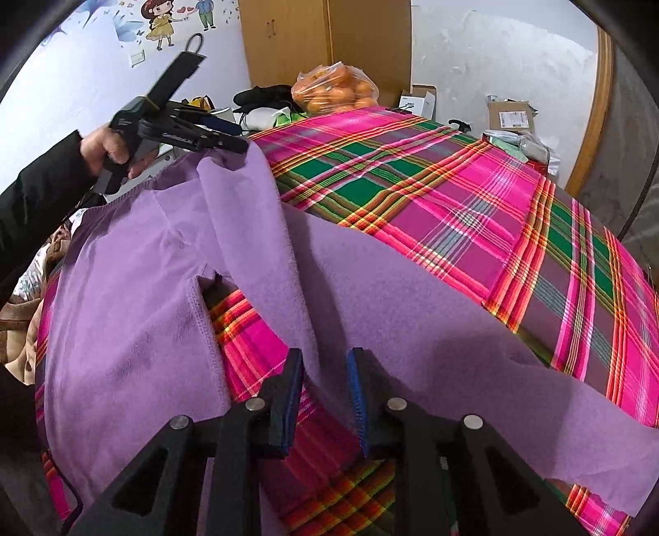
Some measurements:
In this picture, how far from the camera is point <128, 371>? About 12.6 cm.
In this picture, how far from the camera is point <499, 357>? Roughly 10.8 cm.
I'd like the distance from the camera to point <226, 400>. It's roughly 12.1 cm from the lens.
